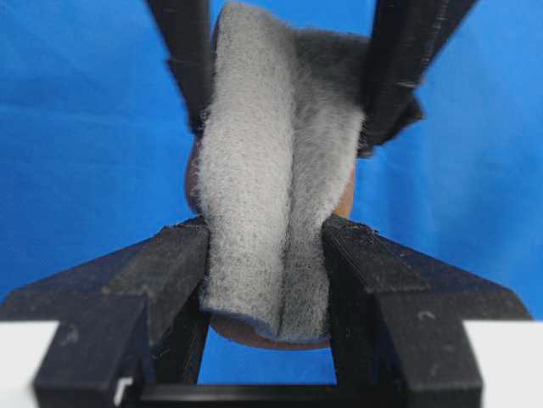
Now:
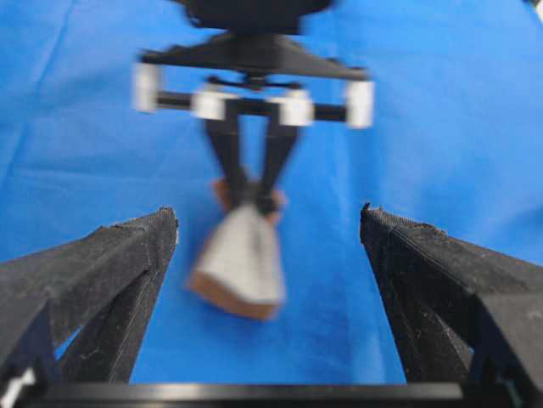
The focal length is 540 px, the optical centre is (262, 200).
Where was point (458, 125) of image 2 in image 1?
[539, 57]
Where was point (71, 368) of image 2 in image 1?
on the gripper
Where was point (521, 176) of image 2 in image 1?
out of view
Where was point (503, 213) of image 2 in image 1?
out of view
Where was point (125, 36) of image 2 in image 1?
out of view
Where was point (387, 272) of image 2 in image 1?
on the gripper
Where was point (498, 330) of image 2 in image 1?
on the gripper
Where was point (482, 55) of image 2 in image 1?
out of view
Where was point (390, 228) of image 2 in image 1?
on the gripper
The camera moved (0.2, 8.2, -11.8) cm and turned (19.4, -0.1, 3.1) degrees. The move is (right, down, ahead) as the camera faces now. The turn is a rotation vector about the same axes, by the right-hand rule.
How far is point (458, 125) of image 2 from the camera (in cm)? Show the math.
Same point in image 1: (539, 57)
Lens distortion: small
Corrected for the turn = (539, 57) rotated by (-19.4, 0.1, -3.1) degrees = (528, 229)
Disparity in y = 229 - 125 = 104 px
Pixels from centre = 229 - 200 = 29 px
Depth = (focal length * move down - pixels from centre * move ahead) / disparity = (540 * 8.2 - 29 * (-11.8)) / 104 = (4428 - (-342.2)) / 104 = 4770.2 / 104 = 45.9 cm
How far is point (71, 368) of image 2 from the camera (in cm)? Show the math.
Same point in image 1: it moves with the camera, so can't triangulate
Depth by eye: about 12.4 cm
